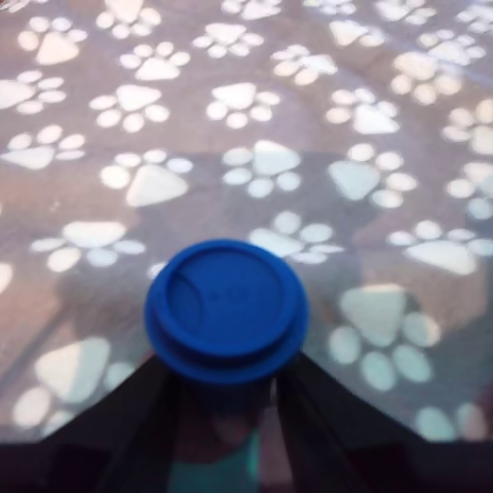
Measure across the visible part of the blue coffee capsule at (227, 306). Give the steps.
Actual span ≈ 3.3 cm
Edge pixels: (208, 385), (244, 243)
Span in the image = √((244 - 208)² + (385 - 243)²) = 146 px
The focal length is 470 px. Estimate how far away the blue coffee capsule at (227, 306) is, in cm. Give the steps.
Depth = focal length · actual span / span in the image = 470 · 3.3 / 146 = 10.6 cm
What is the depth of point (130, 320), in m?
0.143
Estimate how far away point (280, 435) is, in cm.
12.6
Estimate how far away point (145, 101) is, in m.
0.211
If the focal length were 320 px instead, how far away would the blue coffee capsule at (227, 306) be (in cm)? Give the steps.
Depth = focal length · actual span / span in the image = 320 · 3.3 / 146 = 7.2 cm
